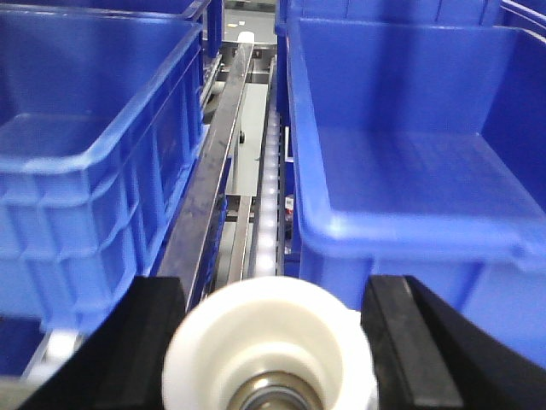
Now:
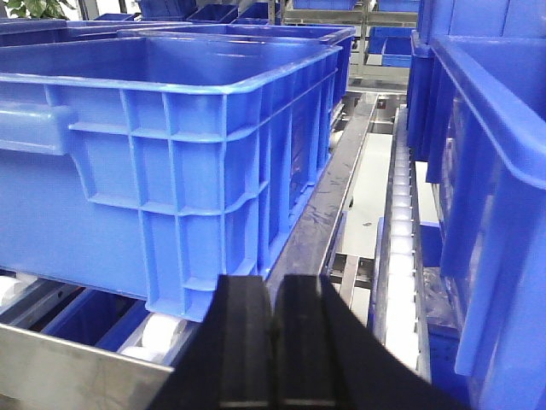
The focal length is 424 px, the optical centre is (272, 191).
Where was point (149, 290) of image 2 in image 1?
[43, 314]
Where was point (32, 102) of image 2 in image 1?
out of view
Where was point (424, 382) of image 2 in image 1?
on the gripper
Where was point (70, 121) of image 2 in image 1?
out of view
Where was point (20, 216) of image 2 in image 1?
out of view
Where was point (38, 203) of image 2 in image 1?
out of view
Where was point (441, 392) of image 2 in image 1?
on the gripper
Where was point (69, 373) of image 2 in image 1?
out of view
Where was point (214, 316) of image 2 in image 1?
on the gripper
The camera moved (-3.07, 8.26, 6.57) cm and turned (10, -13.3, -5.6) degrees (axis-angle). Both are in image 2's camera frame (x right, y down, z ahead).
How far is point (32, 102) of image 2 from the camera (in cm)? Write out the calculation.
Match in image 1: out of view, so can't triangulate
Depth by eye ≈ 27.3 cm
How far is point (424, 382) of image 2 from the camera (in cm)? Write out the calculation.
Match in image 1: it moves with the camera, so can't triangulate
Depth by eye ≈ 7.1 cm
